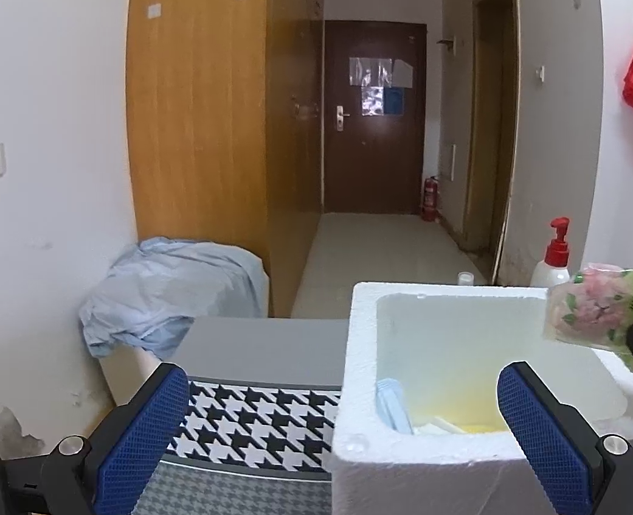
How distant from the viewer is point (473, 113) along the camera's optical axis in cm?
249.1

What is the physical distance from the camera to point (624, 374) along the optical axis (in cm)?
16.0

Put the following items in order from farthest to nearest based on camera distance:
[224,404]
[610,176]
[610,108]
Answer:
[610,176] > [610,108] > [224,404]

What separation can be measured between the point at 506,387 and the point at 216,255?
1336 millimetres

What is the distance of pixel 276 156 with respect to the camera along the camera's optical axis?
154.2 centimetres

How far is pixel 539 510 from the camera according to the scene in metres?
0.140

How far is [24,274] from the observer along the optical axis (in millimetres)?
826

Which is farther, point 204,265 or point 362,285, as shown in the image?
point 204,265

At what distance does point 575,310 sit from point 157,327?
1081 millimetres

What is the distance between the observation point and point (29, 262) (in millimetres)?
851

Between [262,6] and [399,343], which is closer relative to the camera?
[399,343]

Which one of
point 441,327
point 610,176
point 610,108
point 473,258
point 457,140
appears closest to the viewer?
point 441,327

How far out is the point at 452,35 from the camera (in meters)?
2.862

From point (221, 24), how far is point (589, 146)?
58.77 inches

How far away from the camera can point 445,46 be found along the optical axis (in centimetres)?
312.9

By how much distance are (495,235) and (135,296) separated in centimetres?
227.7

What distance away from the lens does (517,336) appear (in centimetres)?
27.2

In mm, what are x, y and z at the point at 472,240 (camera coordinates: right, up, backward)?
(1242, 138, -2814)

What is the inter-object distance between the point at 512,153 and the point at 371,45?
2.172 meters

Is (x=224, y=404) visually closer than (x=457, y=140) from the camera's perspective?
Yes

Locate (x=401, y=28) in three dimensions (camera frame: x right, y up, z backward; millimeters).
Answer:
(821, 2329, -3221)

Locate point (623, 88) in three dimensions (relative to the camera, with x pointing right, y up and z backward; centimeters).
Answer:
(116.8, 65.7, -96.6)

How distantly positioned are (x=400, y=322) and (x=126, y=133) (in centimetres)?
144.7
